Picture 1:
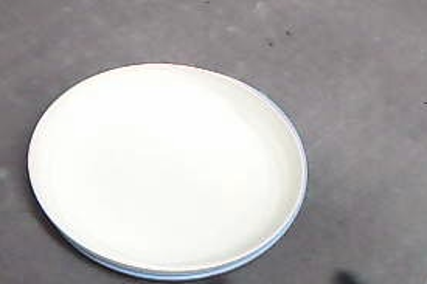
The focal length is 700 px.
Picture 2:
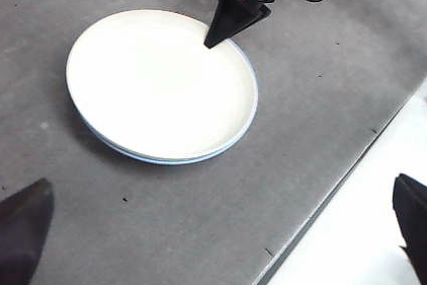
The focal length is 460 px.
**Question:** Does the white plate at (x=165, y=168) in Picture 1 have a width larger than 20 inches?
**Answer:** No

